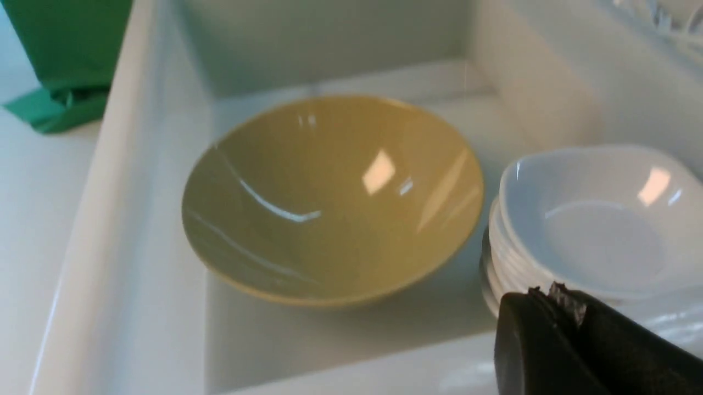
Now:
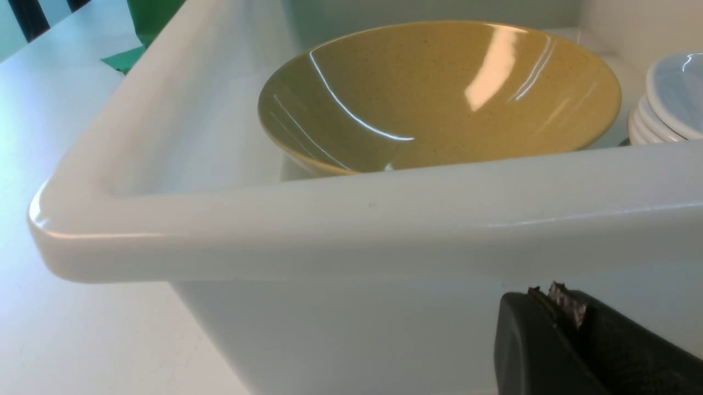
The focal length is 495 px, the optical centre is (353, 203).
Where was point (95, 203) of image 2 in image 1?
out of view
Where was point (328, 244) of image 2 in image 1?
out of view
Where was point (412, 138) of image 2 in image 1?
[319, 214]
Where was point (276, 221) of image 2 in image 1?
out of view
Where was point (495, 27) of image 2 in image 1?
[385, 114]
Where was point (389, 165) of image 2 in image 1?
[300, 245]
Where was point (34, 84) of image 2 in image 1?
out of view
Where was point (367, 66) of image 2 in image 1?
[275, 152]
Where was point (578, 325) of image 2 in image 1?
on the gripper
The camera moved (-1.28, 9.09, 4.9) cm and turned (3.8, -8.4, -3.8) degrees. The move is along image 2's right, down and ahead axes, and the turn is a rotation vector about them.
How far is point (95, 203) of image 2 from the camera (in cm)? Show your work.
In image 1: out of view, so can't triangulate
Depth by eye ≈ 14.1 cm
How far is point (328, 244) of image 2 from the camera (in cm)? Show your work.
In image 1: out of view, so can't triangulate
Depth by eye ≈ 12.5 cm
